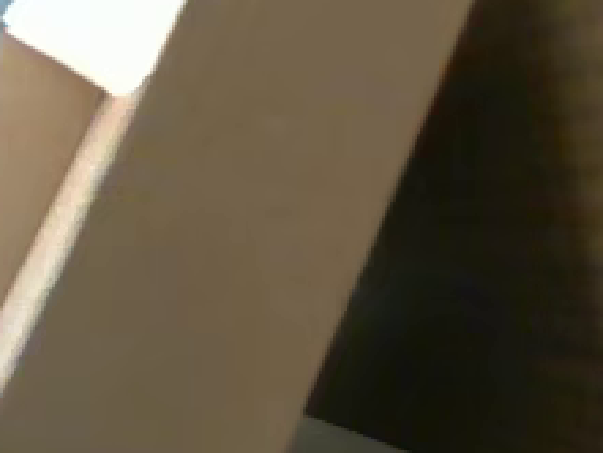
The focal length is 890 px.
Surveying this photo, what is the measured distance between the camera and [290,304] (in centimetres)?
11.0

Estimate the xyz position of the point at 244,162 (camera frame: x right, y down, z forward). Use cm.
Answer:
(-0.7, -0.7, 10.6)

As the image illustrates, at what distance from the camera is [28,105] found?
11.16 inches

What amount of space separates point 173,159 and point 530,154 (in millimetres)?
72

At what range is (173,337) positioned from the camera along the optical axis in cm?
10.2

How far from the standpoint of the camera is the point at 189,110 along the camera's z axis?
0.10 meters

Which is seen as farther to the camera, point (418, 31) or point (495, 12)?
point (495, 12)

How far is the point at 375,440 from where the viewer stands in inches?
8.61

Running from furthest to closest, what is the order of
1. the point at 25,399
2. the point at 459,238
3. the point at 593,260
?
the point at 459,238 > the point at 593,260 > the point at 25,399

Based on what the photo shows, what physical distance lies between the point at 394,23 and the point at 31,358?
6.1 cm

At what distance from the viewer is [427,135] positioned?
172 millimetres

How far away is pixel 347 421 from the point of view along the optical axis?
0.23m

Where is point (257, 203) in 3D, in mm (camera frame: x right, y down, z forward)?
(-5, -3, 107)

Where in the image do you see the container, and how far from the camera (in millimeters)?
[162,328], 101 millimeters

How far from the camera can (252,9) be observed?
106 mm

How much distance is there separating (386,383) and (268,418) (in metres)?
0.10

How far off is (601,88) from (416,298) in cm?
7.0

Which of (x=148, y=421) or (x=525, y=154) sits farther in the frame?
(x=525, y=154)
